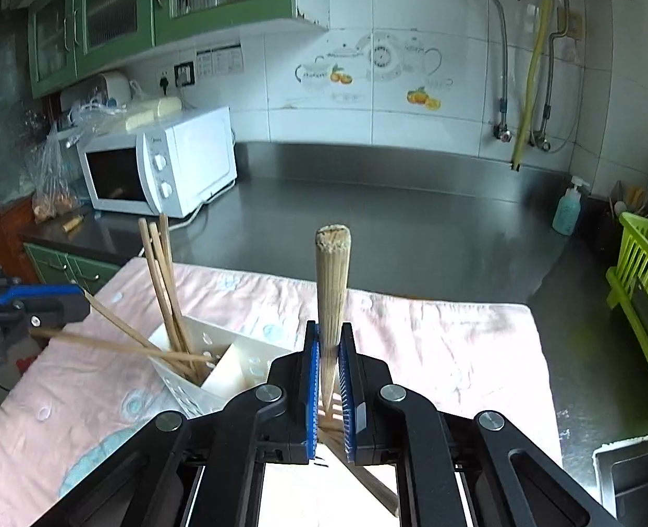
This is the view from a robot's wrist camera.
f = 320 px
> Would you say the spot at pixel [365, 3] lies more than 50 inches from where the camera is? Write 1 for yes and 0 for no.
0
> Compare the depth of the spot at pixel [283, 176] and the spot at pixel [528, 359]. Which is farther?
the spot at pixel [283, 176]
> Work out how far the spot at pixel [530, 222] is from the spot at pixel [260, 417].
36.4 inches
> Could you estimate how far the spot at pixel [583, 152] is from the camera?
26.2 inches
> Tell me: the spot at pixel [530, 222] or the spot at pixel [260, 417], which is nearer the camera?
the spot at pixel [260, 417]
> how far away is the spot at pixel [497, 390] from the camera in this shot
13.8 inches
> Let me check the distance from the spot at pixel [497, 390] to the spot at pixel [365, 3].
37.1 inches
